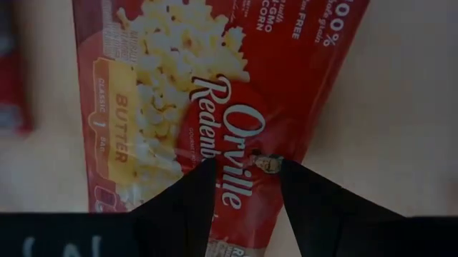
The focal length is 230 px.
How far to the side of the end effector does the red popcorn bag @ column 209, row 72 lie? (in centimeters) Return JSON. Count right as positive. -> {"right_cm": -1.9}
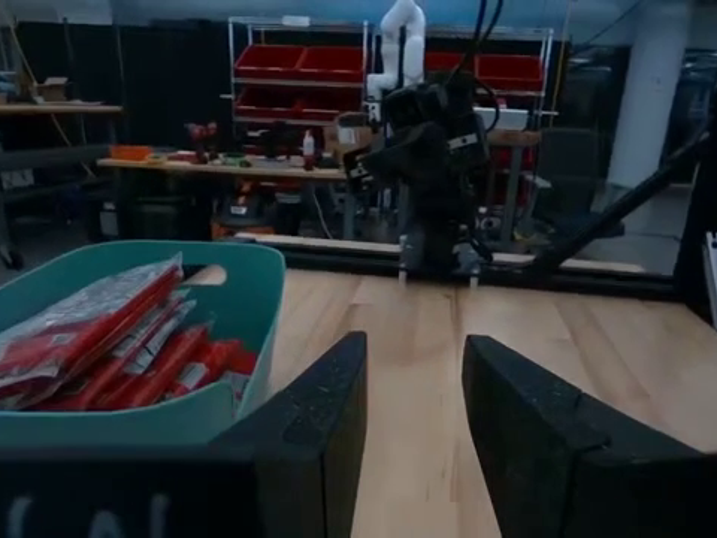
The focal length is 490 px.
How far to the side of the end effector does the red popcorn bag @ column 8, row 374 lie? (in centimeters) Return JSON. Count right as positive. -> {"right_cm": -19.5}
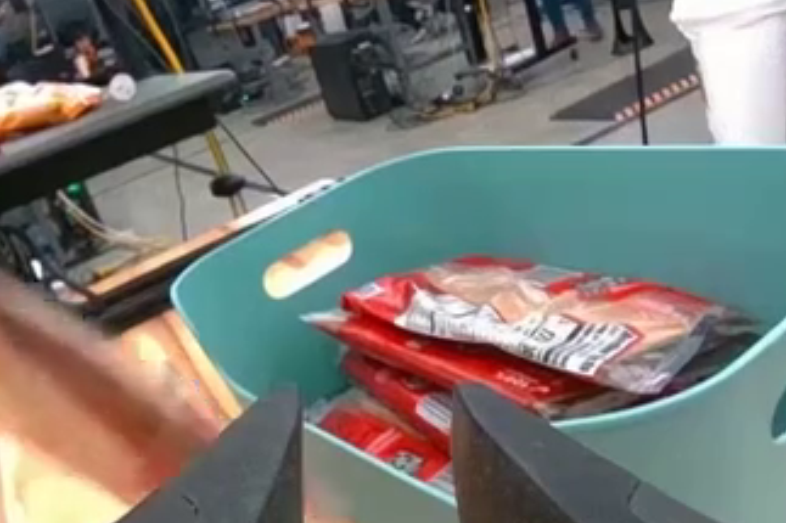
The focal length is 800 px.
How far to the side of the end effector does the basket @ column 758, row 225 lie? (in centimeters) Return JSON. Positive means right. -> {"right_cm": 15.9}
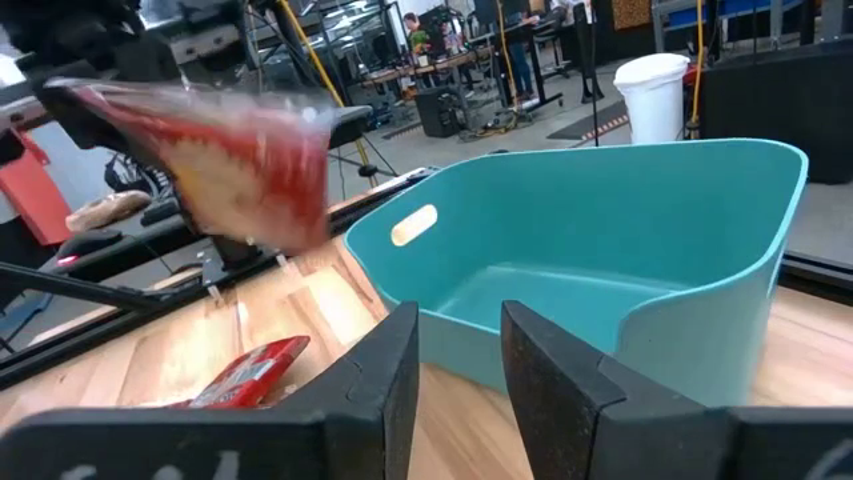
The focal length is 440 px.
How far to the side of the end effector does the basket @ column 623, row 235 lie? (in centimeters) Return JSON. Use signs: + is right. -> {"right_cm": 14.6}
